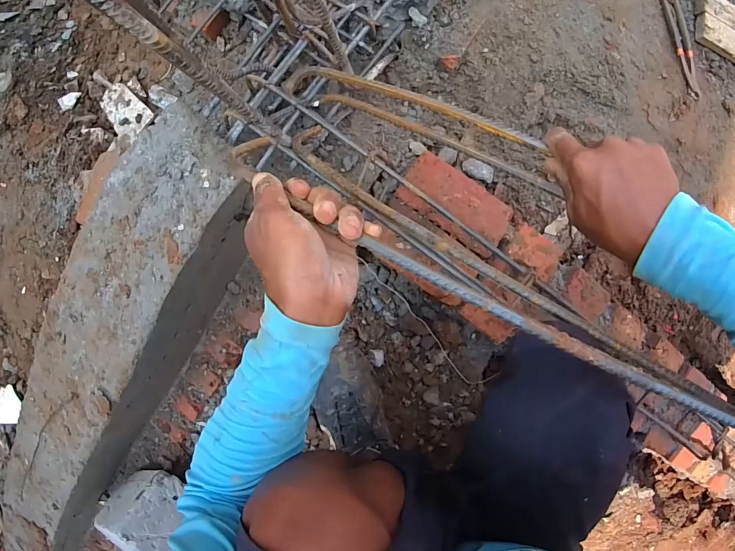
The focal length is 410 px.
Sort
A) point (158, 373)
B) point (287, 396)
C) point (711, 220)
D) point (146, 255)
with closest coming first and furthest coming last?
point (711, 220)
point (287, 396)
point (146, 255)
point (158, 373)

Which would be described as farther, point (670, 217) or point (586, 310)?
point (586, 310)

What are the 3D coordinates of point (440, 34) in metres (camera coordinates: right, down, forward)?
(0.104, -0.336, 0.502)

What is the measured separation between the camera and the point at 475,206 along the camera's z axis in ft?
1.81

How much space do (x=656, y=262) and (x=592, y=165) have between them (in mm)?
82

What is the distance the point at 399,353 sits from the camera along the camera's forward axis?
63.8 centimetres

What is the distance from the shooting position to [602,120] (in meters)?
0.56

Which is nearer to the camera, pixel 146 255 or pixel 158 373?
pixel 146 255

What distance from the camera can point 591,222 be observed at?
0.851ft

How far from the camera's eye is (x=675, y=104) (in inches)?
21.59

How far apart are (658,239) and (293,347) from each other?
261mm

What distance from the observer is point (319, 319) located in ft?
0.95

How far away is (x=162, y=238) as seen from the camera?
399 millimetres

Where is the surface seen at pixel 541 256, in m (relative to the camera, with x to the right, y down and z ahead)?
(0.246, -0.021, 0.550)

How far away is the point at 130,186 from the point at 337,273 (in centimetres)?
27.9

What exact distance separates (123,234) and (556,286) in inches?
22.37

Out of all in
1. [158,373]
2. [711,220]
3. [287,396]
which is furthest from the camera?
[158,373]

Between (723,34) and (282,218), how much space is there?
0.88m

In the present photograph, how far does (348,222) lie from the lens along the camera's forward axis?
0.942 ft

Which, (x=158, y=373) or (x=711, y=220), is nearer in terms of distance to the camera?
(x=711, y=220)

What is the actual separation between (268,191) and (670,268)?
0.29 metres

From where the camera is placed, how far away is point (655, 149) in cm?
23.4

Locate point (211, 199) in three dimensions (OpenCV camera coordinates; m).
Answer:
(-0.161, -0.073, 0.397)
